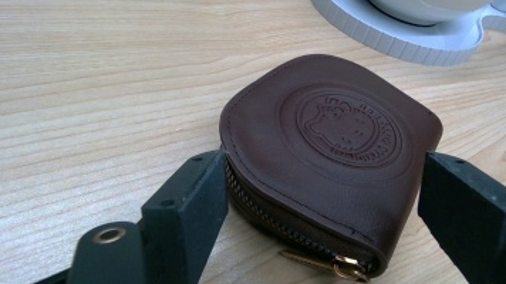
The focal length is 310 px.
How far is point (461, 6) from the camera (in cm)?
23.3
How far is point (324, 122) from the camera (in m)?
0.13
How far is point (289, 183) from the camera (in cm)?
10.9
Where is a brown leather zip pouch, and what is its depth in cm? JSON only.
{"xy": [329, 135], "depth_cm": 13.0}
